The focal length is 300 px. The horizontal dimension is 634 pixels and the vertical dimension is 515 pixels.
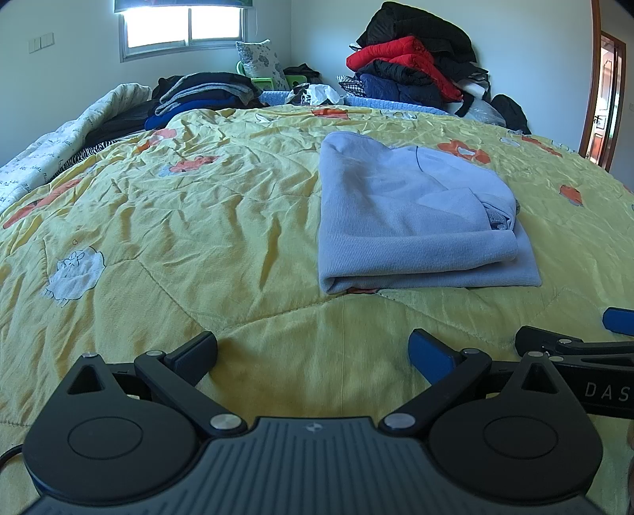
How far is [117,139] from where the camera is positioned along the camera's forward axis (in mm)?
681

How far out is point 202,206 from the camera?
0.260 m

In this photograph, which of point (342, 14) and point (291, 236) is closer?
point (291, 236)

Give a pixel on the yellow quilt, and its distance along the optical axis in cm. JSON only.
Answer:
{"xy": [197, 237], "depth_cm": 22.0}

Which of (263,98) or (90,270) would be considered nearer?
(90,270)

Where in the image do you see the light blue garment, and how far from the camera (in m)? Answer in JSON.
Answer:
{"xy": [412, 214], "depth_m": 0.201}

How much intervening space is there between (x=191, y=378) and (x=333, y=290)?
95 mm

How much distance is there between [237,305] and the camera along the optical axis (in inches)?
6.56

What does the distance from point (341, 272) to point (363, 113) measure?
2.047 ft

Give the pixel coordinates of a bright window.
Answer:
[182, 29]

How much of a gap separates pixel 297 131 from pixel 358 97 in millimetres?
538

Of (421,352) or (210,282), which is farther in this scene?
(210,282)

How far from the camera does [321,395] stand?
12.7cm

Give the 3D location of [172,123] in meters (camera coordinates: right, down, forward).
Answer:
(-0.290, -0.289, 0.515)

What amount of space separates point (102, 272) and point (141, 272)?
3.9 cm

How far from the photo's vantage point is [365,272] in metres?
0.168

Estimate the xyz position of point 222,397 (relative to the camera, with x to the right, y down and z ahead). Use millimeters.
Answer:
(-42, 62, 124)

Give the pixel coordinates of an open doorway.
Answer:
(604, 99)

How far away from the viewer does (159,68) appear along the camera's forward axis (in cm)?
154.7

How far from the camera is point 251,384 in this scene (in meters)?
0.130

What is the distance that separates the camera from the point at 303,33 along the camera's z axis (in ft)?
7.163
